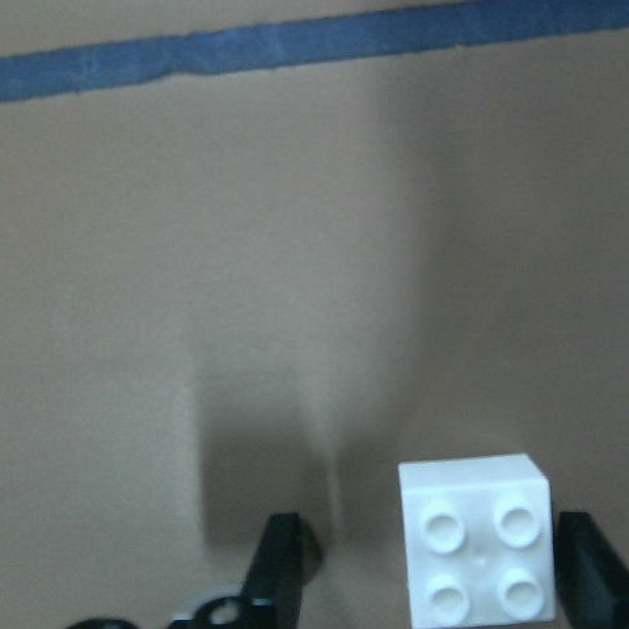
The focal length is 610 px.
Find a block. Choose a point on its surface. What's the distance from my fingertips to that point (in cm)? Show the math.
Where the fingertips would meet: pixel (434, 534), depth ≈ 16.0 cm
Block: pixel (478, 530), depth ≈ 13.9 cm
Forward = object depth - fingertip depth = 13.9 - 16.0 = -2.1 cm
Right of the fingertips ≈ 0.9 cm
Down from the fingertips ≈ -0.9 cm
Total distance = √(forward² + right² + down²) = √((-2.1)² + 0.9² + (-0.9)²) = 2.5 cm
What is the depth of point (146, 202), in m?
0.152
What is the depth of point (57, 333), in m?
0.154
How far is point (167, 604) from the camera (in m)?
0.159
